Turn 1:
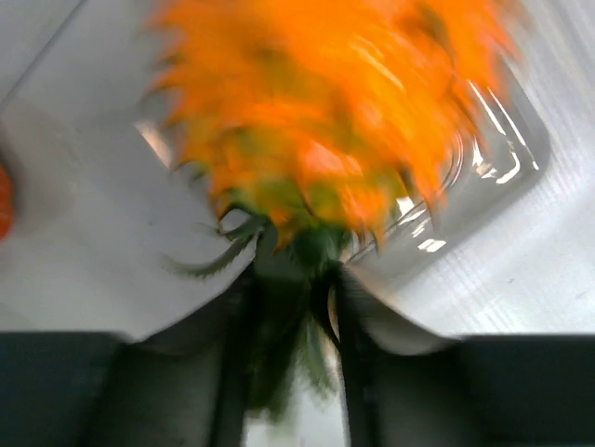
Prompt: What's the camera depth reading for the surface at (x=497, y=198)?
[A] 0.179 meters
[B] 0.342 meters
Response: A

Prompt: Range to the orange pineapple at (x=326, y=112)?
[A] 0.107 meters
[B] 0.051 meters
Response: A

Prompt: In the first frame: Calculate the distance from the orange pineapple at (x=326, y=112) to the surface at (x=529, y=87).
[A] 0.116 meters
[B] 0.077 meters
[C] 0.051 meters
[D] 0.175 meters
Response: A

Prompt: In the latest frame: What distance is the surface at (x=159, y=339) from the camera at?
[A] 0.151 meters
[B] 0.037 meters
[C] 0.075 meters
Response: C

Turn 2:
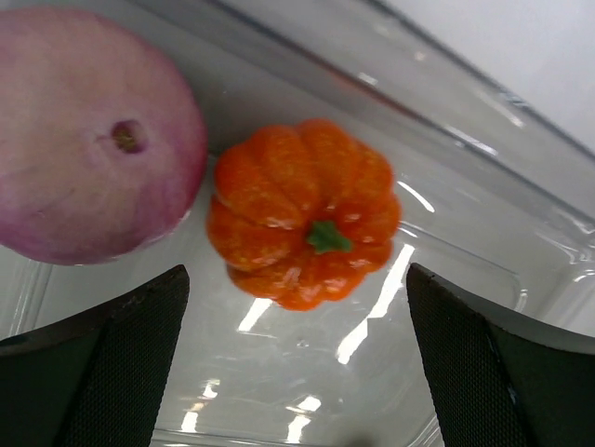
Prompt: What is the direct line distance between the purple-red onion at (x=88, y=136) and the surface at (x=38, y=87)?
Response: 0.017 meters

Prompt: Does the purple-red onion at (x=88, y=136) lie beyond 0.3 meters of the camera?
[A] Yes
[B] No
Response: B

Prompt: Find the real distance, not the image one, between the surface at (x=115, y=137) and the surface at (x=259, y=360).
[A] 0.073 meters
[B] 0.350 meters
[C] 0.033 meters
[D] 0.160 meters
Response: D

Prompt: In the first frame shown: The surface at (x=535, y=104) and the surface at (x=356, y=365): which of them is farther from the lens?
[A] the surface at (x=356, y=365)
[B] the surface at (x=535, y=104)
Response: B

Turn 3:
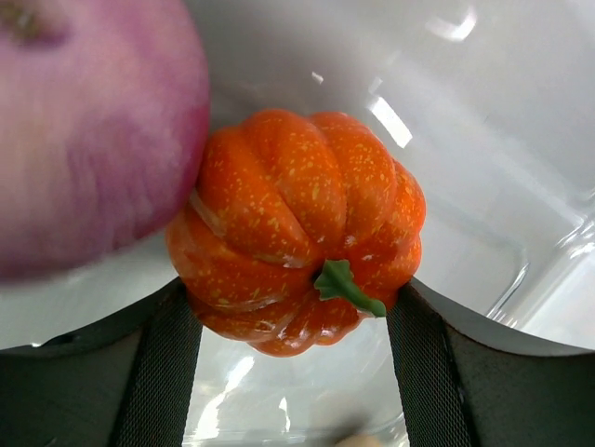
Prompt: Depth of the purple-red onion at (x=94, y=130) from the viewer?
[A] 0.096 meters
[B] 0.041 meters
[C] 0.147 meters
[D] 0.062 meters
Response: D

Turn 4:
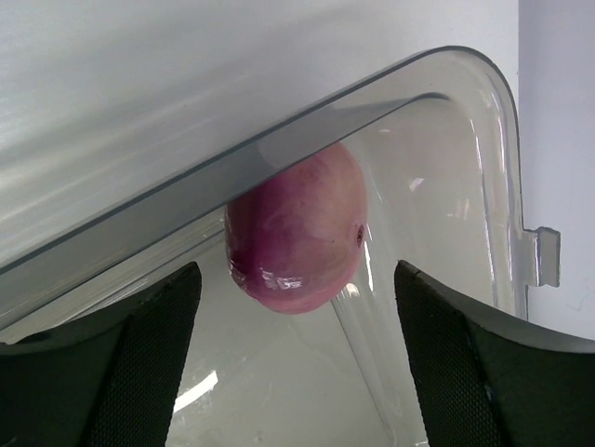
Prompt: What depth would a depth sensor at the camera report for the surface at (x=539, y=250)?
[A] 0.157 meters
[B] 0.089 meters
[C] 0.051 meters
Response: A

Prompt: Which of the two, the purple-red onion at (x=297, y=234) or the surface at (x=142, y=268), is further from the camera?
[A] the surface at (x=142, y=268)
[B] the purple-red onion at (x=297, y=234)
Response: A

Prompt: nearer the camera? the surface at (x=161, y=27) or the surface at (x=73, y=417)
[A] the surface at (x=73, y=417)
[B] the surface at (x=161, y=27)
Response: A

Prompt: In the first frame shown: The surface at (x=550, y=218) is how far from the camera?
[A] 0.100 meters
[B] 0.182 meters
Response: B

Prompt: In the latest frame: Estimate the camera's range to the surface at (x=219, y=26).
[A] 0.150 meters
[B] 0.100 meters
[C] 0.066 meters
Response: A

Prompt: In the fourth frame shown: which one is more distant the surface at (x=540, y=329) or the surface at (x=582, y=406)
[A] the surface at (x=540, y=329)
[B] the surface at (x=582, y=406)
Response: A

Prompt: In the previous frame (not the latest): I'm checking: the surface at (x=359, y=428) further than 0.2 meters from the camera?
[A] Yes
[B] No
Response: A

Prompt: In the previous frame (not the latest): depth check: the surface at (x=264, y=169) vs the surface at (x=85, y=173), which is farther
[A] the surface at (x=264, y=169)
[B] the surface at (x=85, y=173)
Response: A

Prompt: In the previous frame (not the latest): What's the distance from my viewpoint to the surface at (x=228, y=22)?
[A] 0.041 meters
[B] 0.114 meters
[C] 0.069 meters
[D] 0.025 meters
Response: B

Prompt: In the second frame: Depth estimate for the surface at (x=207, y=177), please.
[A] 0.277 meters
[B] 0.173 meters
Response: B

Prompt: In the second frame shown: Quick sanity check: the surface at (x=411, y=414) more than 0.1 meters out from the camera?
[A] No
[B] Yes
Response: B

